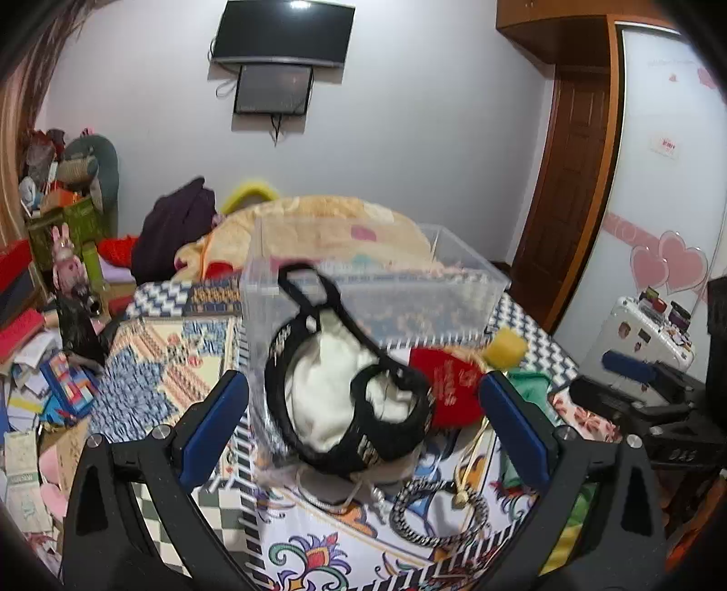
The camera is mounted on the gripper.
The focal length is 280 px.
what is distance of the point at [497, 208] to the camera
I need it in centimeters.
202.0

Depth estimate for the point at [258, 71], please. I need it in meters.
1.024

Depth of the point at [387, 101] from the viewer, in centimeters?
137.8

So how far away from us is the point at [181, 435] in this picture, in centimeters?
6.3

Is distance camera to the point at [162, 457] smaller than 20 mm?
no

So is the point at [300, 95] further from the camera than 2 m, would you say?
no

